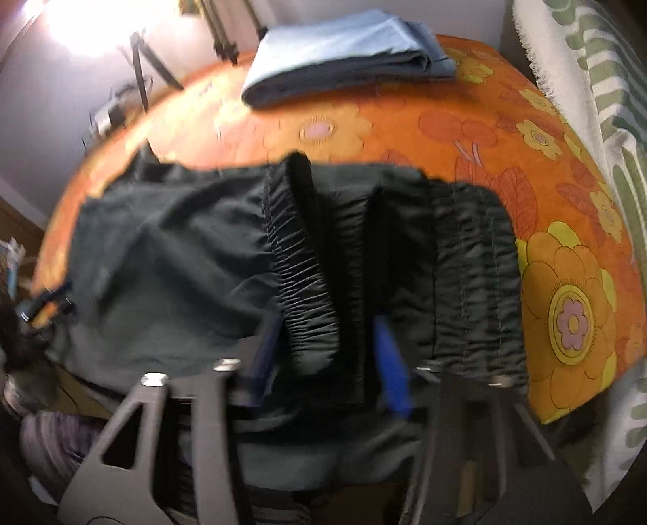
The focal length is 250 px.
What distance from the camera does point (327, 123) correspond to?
225mm

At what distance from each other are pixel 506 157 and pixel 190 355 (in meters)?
0.307

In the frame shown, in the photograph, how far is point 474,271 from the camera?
0.105 m

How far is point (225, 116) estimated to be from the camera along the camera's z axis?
0.882 ft

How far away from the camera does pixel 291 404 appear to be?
103 mm

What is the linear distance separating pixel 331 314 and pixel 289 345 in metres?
0.025

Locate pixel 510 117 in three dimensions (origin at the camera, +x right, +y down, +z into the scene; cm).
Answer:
(22.3, -16.8, 20.3)

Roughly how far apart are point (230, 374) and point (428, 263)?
9.7 cm

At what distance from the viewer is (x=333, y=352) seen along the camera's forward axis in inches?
3.93

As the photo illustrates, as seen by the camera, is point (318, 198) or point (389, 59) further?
point (389, 59)

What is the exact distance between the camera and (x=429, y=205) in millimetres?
124

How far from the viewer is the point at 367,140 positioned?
0.207 meters

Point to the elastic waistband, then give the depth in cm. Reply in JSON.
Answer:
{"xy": [303, 282], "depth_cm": 10.7}

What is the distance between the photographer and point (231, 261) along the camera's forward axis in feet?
0.445

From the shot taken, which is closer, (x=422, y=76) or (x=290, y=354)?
(x=290, y=354)

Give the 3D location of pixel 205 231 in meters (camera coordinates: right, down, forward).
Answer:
(-0.079, -0.017, 0.152)

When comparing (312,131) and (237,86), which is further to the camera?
(237,86)

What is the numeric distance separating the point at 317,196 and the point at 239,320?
77 millimetres
